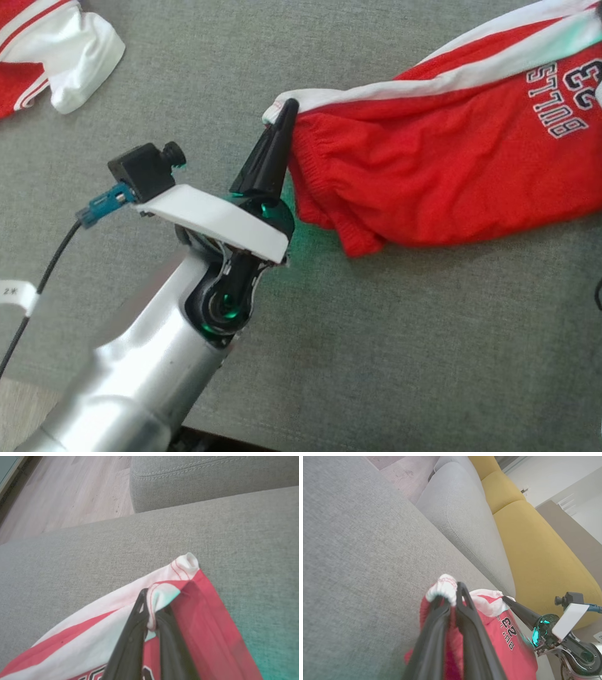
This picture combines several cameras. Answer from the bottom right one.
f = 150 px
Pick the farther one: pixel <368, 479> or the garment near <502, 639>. The garment near <502, 639>
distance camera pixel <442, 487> 72.5 centimetres
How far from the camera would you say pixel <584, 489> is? 153.2 centimetres
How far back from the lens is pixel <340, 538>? 12.2 centimetres
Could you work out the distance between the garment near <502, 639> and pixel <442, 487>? 70.4 centimetres
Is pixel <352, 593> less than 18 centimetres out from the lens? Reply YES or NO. YES
